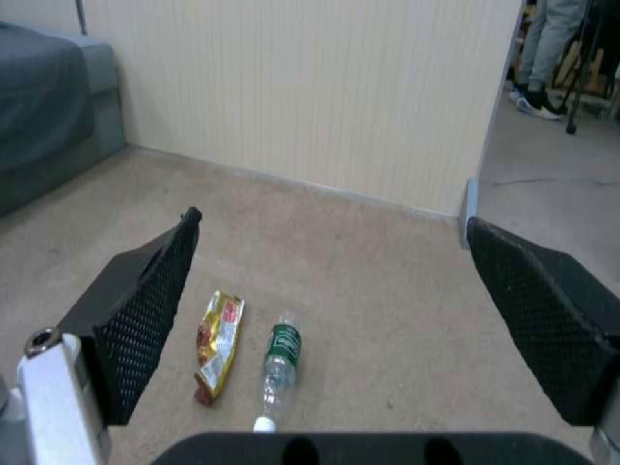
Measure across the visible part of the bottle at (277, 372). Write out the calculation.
Real span ≈ 5.3 cm
Edge pixels: (263, 370), (295, 376)
Span in pixels = √((295 − 263)² + (376 − 370)²) = 33 px
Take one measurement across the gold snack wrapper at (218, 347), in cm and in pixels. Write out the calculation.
Real span ≈ 7.1 cm
Edge pixels: (196, 344), (235, 351)
Span in pixels = √((235 − 196)² + (351 − 344)²) = 40 px
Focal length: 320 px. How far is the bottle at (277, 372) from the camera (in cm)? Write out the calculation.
Depth = focal length × real span / span in pixels = 320 × 5.3 / 33 = 51.4 cm
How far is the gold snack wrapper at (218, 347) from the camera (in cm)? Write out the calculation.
Depth = focal length × real span / span in pixels = 320 × 7.1 / 40 = 56.8 cm
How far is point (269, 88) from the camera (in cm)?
103.2
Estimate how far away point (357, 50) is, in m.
0.94
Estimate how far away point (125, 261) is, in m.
0.10
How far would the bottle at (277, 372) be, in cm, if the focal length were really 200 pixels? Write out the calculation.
Depth = focal length × real span / span in pixels = 200 × 5.3 / 33 = 32.1 cm
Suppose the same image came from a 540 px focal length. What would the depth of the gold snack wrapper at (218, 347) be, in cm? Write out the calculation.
Depth = focal length × real span / span in pixels = 540 × 7.1 / 40 = 95.8 cm
